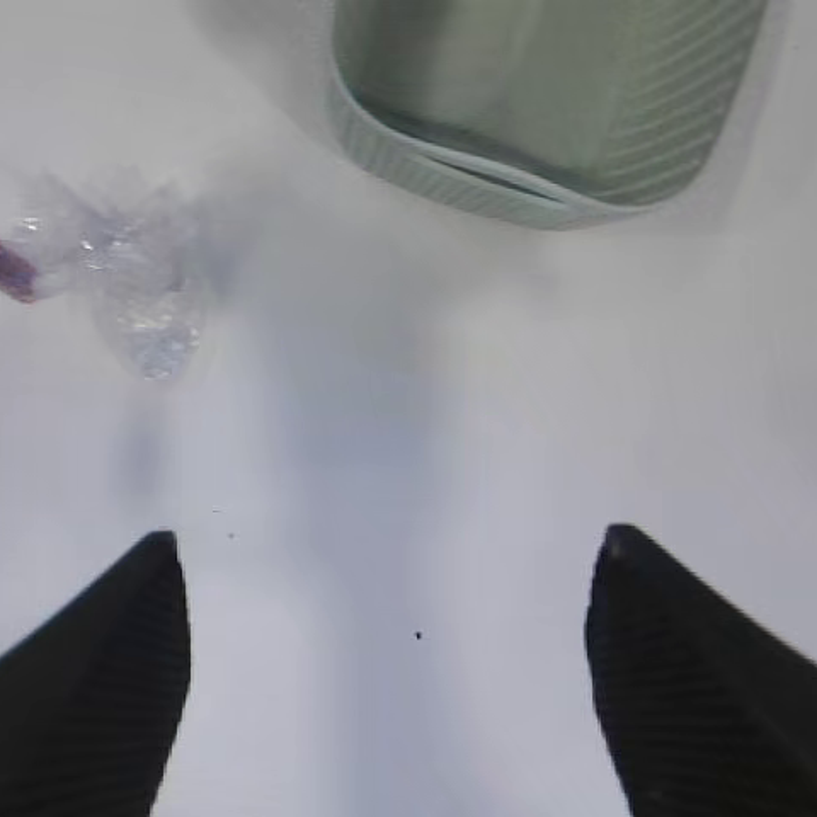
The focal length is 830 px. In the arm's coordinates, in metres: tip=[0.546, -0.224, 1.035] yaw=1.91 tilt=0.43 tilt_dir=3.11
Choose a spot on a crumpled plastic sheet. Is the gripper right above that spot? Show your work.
Crumpled plastic sheet: pixel (125, 262)
Spot straight below the gripper: (282, 419)
Gap right in the image ≈ -0.064 m
Gap up in the image ≈ 0.067 m
Image right, in the arm's axes = (cos(yaw), sin(yaw)) = (cos(1.91), sin(1.91)) = (-0.333, 0.943)
Image up, in the arm's axes = (-sin(yaw), cos(yaw)) = (-0.943, -0.333)
Move = gap right × image right + gap up × image up = -0.064 × (-0.333, 0.943) + 0.067 × (-0.943, -0.333) = (-0.042, -0.083) m
Target = tip + move = (0.546, -0.224) + (-0.042, -0.083) = (0.504, -0.307) m
Distance to move = √((-0.042)² + (-0.083)²) = 0.093 m
Lined up (within 0.02 m)? 0.093 ≥ 0.02, so no
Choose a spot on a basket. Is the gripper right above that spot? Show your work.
Basket: pixel (543, 101)
Spot straight below the gripper: (282, 419)
Gap right in the image ≈ 0.122 m
Gap up in the image ≈ 0.145 m
Image right, in the arm's axes = (cos(yaw), sin(yaw)) = (cos(1.91), sin(1.91)) = (-0.333, 0.943)
Image up, in the arm's axes = (-sin(yaw), cos(yaw)) = (-0.943, -0.333)
Move = gap right × image right + gap up × image up = 0.122 × (-0.333, 0.943) + 0.145 × (-0.943, -0.333) = (-0.177, 0.067) m
Target = tip + move = (0.546, -0.224) + (-0.177, 0.067) = (0.369, -0.157) m
Distance to move = √((-0.177)² + 0.067²) = 0.189 m
Lined up (within 0.02 m)? 0.189 ≥ 0.02, so no
